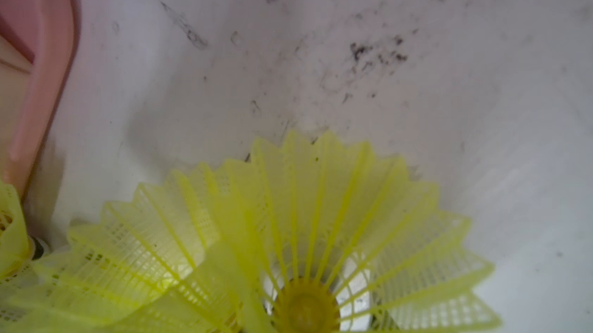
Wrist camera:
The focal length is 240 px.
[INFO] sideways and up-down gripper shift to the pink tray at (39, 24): left 10.8 cm; up 9.8 cm
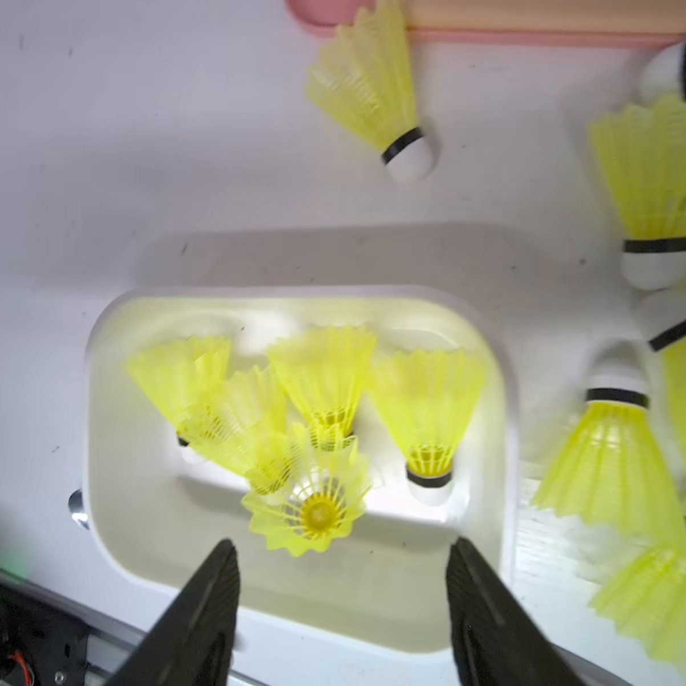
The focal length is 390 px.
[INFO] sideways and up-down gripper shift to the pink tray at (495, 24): right 8.4 cm; up 13.8 cm
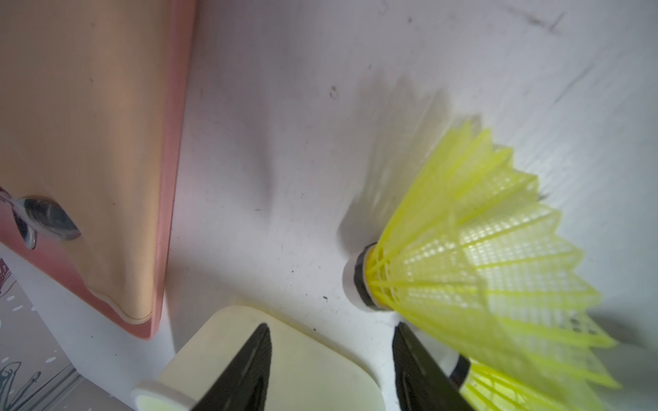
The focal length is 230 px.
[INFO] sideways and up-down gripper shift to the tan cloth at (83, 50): left 11.5 cm; up 10.0 cm
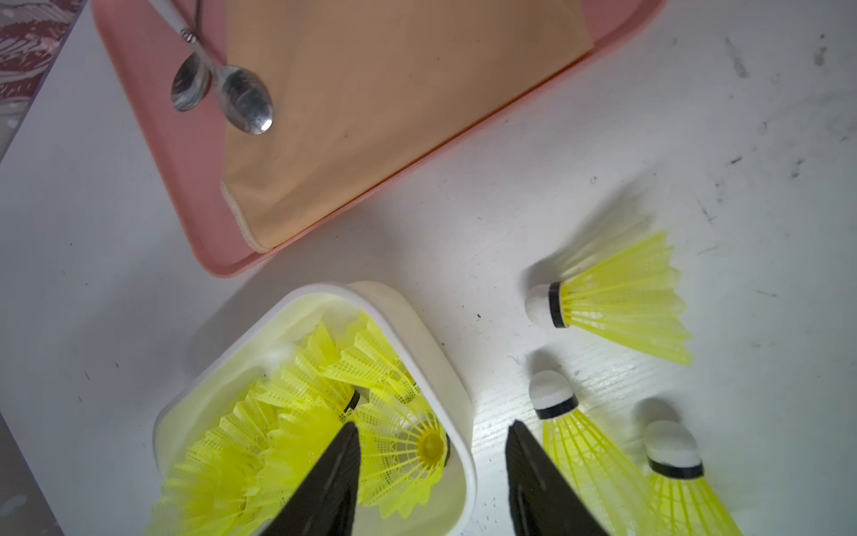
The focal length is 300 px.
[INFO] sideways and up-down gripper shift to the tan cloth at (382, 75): left 3.2 cm; up 10.5 cm
